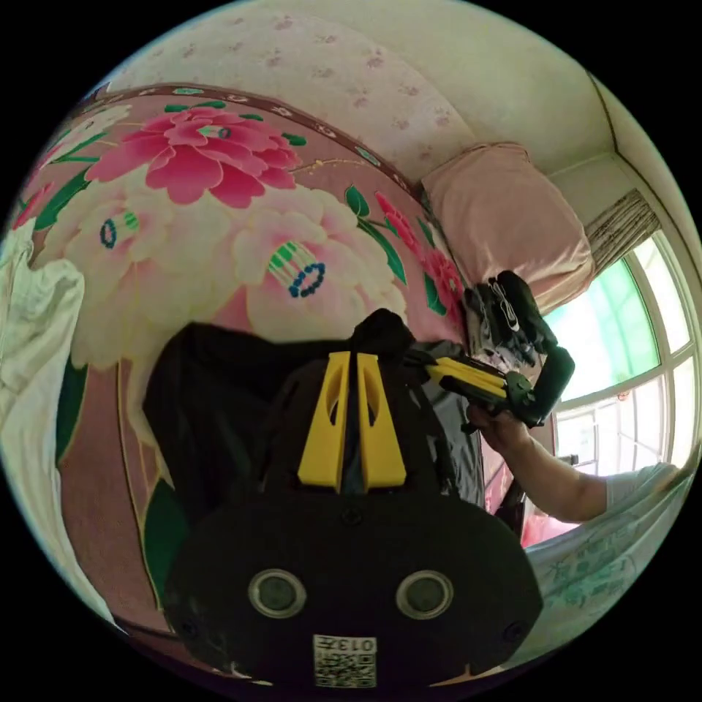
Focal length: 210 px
> Order the surface at column 368, row 278 and the surface at column 423, row 284 by distance to the camera: which is closest? Tell me briefly.
The surface at column 368, row 278, I think.
> Order the surface at column 491, row 467 and the surface at column 205, row 499 by distance to the camera: which is closest? Tell me briefly.
The surface at column 205, row 499, I think.
> Order the surface at column 537, row 342 and the surface at column 241, row 285 by distance to the camera: which is closest? Tell me briefly.
The surface at column 241, row 285, I think.
> Find the depth of the surface at column 190, row 482. Tell me briefly.
Looks like 11.7 centimetres.
